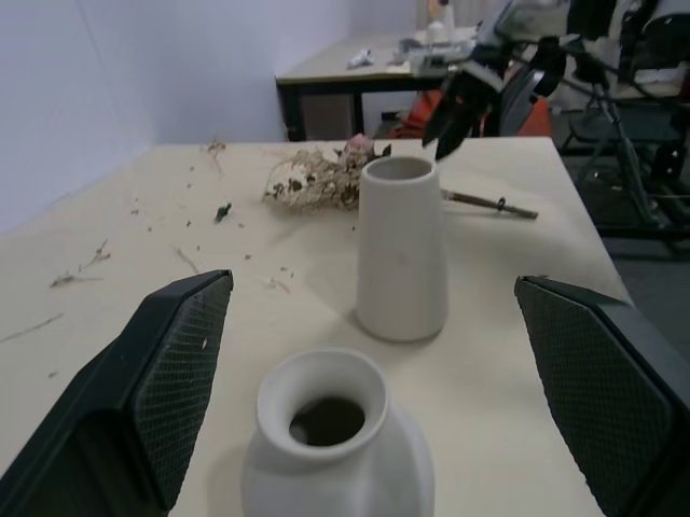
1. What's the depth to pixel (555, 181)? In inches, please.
22.4 in.
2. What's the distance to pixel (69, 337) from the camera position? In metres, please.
0.384 m.
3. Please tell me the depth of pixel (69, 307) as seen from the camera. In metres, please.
0.424 m.
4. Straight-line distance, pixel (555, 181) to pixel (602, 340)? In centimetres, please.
56.5 cm.
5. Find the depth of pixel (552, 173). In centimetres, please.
58.7 cm.
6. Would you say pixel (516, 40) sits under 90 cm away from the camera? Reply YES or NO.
YES.
